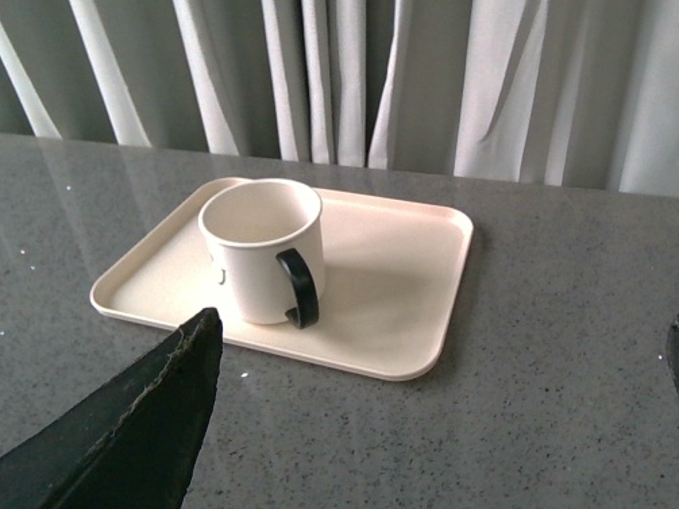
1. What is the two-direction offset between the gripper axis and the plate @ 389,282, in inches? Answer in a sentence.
To line the gripper up with the plate @ 389,282 in its own frame, it should move 0.8 inches left and 9.0 inches down.
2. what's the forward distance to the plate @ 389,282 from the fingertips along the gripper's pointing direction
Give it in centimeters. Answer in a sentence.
The gripper's remaining advance to be level with the plate @ 389,282 is 30.3 centimeters.
